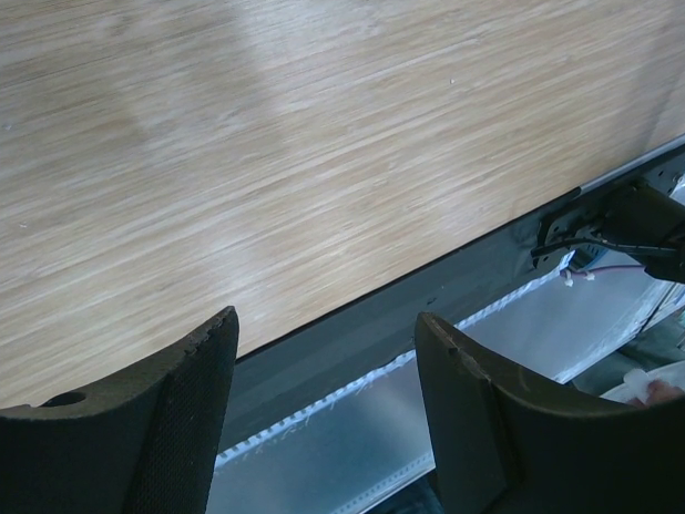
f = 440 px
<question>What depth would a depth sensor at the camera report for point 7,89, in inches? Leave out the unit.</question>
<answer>5.8</answer>
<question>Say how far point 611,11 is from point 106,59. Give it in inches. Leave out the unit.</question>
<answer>11.3</answer>
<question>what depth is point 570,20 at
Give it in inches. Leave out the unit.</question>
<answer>10.1</answer>
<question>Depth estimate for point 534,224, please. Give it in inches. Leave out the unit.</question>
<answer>15.4</answer>
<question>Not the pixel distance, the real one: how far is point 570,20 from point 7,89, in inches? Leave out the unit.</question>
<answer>11.2</answer>
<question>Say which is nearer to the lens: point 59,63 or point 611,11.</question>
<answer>point 59,63</answer>
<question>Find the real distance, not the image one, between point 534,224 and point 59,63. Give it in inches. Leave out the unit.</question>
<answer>14.4</answer>
